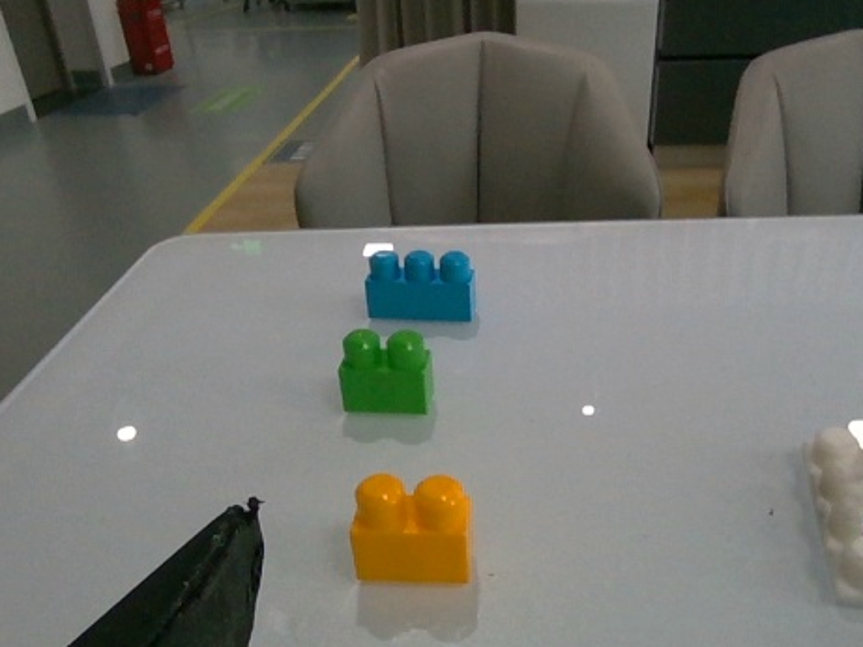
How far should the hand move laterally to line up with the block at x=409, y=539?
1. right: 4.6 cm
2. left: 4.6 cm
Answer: 2.
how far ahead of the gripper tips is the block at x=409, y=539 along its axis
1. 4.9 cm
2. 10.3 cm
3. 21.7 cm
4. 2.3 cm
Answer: 3.
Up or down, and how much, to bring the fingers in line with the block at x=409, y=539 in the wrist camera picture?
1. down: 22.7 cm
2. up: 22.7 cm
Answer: 1.
